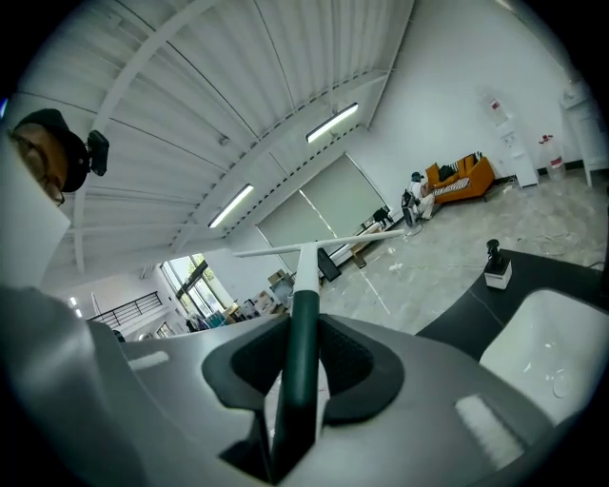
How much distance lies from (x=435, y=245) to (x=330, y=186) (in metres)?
3.193

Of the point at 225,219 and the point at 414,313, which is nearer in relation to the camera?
the point at 414,313

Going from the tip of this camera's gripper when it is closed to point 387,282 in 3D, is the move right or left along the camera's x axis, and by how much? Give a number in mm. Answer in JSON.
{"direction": "right", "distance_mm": 1287}

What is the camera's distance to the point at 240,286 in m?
4.829

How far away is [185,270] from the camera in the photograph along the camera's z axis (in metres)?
5.355

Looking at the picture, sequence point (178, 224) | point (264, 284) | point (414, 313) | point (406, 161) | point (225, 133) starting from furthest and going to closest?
1. point (264, 284)
2. point (406, 161)
3. point (178, 224)
4. point (225, 133)
5. point (414, 313)

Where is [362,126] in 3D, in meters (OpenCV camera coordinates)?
(1.837, -3.647, 3.529)

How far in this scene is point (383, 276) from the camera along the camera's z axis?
2.191m

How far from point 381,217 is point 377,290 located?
2.590m

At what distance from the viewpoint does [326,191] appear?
163.07 inches

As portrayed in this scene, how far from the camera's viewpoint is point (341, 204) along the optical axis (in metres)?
4.138

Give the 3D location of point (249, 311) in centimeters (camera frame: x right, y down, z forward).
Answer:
(-170.7, 216.7, 422.5)

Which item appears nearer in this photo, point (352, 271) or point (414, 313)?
point (414, 313)

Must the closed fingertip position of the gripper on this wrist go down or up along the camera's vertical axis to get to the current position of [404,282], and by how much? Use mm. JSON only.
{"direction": "down", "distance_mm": 453}

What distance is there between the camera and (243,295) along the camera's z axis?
4851mm

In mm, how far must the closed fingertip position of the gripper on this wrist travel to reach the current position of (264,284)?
4969

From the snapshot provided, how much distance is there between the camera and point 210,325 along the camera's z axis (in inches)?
158.73

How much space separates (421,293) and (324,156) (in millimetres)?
4151

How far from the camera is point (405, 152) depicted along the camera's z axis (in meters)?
2.951

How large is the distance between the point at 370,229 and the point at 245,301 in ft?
16.046

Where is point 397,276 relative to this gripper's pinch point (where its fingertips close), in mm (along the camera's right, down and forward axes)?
(1413, 424, 1780)

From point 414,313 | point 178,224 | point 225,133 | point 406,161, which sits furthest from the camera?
point 406,161

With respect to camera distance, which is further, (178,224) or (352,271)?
(352,271)

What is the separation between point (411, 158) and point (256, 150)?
379.7 cm

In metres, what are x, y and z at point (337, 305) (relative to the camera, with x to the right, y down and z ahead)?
(0.614, 1.095, 2.399)

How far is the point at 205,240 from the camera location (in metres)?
3.704

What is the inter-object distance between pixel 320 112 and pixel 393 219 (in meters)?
3.348
